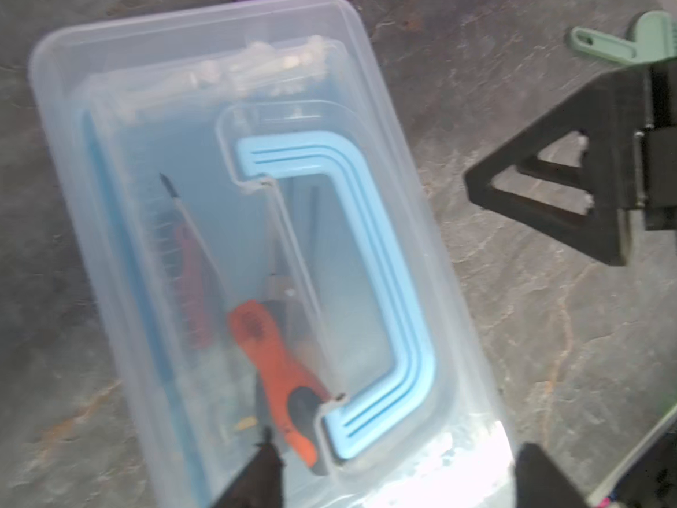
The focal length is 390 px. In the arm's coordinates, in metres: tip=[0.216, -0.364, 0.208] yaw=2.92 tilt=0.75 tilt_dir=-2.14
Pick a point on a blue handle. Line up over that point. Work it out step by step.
Blue handle: at (314, 153)
Spot straight below the gripper: (338, 418)
Error right in the picture ≈ -0.016 m
Error up in the picture ≈ 0.101 m
Picture right, in the arm's axes = (cos(yaw), sin(yaw)) = (cos(2.92), sin(2.92)) = (-0.976, 0.220)
Picture up, in the arm's axes = (-sin(yaw), cos(yaw)) = (-0.220, -0.976)
Move = error right · picture right + error up · picture up = -0.016 · (-0.976, 0.220) + 0.101 · (-0.220, -0.976) = (-0.007, -0.102) m
Goal = tip + move = (0.216, -0.364) + (-0.007, -0.102) = (0.209, -0.466) m
Distance to move = √((-0.007)² + (-0.102)²) = 0.102 m
Lined up to begin with (within 0.02 m)? 0.102 ≥ 0.02, so no
